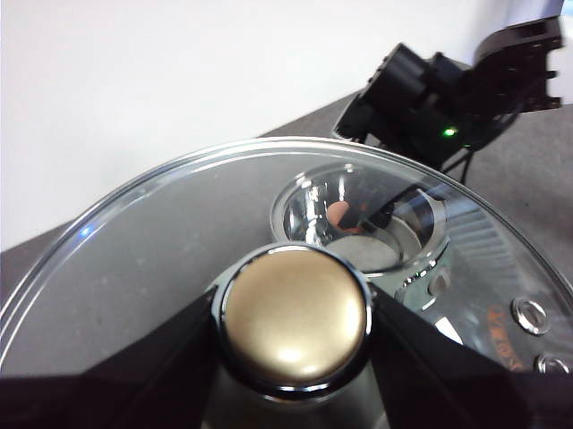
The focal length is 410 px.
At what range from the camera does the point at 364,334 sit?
0.334 feet

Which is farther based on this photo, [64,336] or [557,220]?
[557,220]

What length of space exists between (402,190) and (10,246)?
2.656 feet

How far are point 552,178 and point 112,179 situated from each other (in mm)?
833

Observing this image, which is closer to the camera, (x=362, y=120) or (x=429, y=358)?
(x=429, y=358)

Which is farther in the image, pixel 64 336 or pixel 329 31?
pixel 329 31

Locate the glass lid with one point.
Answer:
[153, 269]

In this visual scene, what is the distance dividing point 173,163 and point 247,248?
6.0 cm

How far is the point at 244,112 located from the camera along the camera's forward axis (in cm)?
91.3

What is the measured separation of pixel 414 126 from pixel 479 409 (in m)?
0.35

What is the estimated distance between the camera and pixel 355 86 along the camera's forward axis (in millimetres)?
1074

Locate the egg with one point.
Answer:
(339, 215)

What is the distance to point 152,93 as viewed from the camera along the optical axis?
2.517 feet

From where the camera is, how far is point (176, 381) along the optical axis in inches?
3.48

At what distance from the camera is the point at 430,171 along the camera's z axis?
0.721ft

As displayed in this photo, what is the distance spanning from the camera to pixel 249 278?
10.9cm

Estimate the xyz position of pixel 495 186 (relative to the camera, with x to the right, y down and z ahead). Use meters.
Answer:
(0.366, -0.052, 0.740)

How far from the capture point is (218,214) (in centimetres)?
19.9

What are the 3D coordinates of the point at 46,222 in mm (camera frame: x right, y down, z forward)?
(-474, 15, 785)
